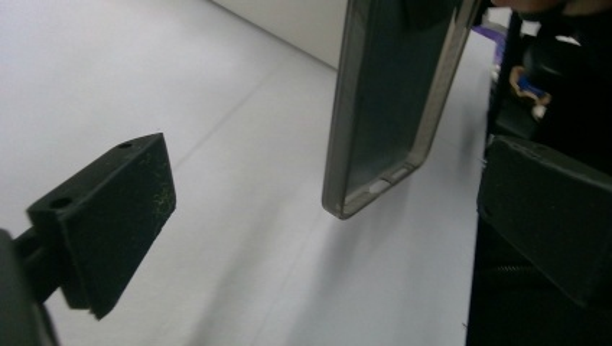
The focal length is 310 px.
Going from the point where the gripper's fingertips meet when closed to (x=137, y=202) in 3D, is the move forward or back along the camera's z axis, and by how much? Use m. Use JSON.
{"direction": "back", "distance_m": 0.036}

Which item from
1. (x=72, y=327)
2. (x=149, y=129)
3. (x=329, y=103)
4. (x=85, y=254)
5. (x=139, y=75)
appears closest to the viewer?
(x=85, y=254)

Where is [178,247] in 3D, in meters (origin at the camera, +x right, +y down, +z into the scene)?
(-0.069, 0.040, 0.167)

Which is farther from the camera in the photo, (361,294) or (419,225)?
(419,225)

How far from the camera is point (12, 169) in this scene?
0.167m

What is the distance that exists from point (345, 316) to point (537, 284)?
13.7 cm

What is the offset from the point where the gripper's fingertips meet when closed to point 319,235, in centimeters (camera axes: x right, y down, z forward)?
(0.4, 4.3, 8.7)

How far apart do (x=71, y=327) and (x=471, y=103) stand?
1.223ft

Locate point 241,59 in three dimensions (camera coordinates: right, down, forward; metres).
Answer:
(-0.055, -0.098, 0.269)

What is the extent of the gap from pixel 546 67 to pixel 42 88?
0.427 m

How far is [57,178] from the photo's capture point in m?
0.171

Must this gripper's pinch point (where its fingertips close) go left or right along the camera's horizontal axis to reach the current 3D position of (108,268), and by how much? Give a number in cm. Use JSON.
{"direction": "left", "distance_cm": 4.4}

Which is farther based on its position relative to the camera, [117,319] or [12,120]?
[12,120]

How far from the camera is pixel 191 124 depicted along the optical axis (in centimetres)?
21.6

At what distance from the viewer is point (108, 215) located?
0.205 ft

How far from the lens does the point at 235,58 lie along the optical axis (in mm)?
269

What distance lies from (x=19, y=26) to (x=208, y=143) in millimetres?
165

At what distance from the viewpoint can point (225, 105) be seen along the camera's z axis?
23.4 cm

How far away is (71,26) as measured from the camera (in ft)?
0.781

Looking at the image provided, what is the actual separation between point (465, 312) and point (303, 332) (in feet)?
0.344

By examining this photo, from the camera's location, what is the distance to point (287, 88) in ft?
0.868

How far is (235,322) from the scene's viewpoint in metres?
0.155

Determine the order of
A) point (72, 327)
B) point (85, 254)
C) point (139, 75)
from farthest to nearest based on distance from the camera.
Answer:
point (139, 75)
point (72, 327)
point (85, 254)

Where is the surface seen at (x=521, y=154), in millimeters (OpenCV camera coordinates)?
(50, -4, 73)

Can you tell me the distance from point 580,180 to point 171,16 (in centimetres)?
31.4

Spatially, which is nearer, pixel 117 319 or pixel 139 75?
pixel 117 319

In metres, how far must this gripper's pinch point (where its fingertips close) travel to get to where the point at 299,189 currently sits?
0.103
